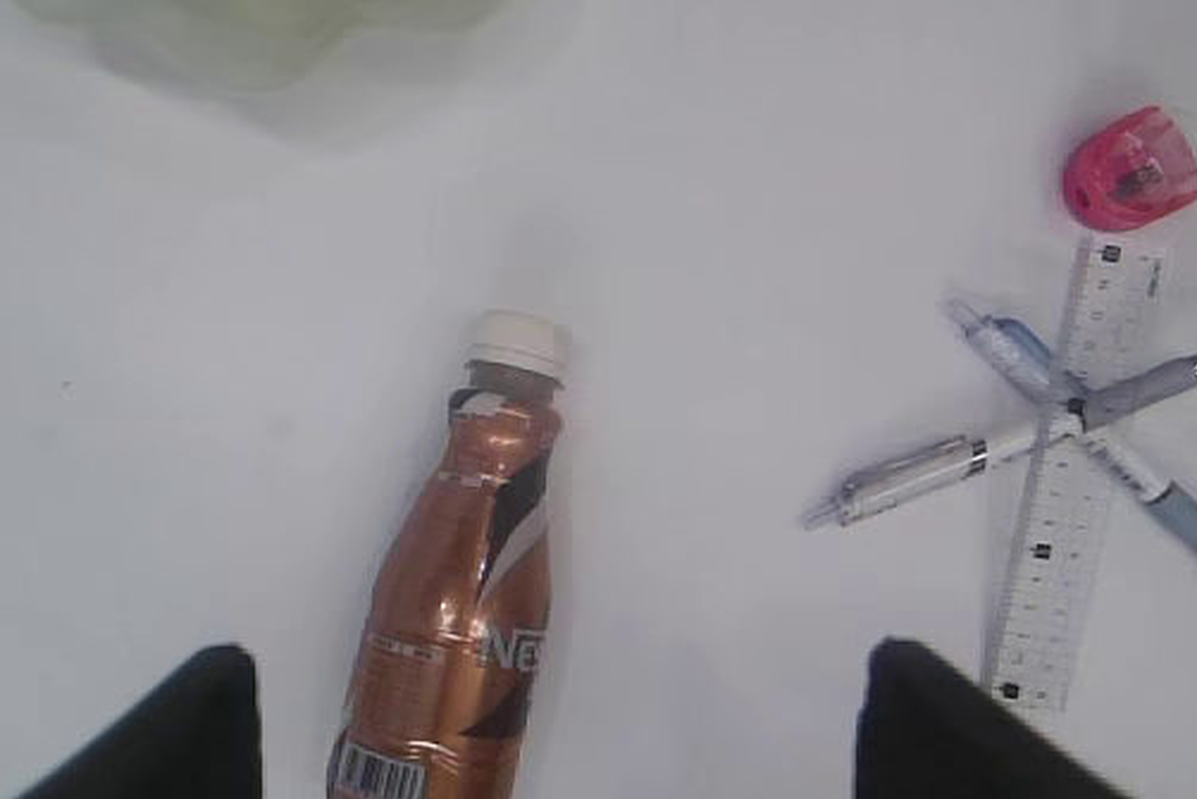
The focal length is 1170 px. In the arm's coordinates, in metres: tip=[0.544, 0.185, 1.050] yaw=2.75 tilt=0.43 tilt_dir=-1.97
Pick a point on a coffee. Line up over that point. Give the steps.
Coffee: at (463, 628)
Where the gripper would land: (543, 573)
Gap right in the picture ≈ -0.024 m
Gap up in the picture ≈ -0.015 m
Picture right, in the arm's axes = (cos(yaw), sin(yaw)) = (cos(2.75), sin(2.75)) = (-0.924, 0.382)
Picture up, in the arm's axes = (-sin(yaw), cos(yaw)) = (-0.382, -0.924)
Move = gap right × picture right + gap up × picture up = -0.024 × (-0.924, 0.382) + (-0.015) × (-0.382, -0.924) = (0.028, 0.005) m
Target = tip + move = (0.544, 0.185) + (0.028, 0.005) = (0.572, 0.190) m
Length of the move = √(0.028² + 0.005²) = 0.028 m
Lined up already (within 0.02 m)? 0.028 ≥ 0.02, so no
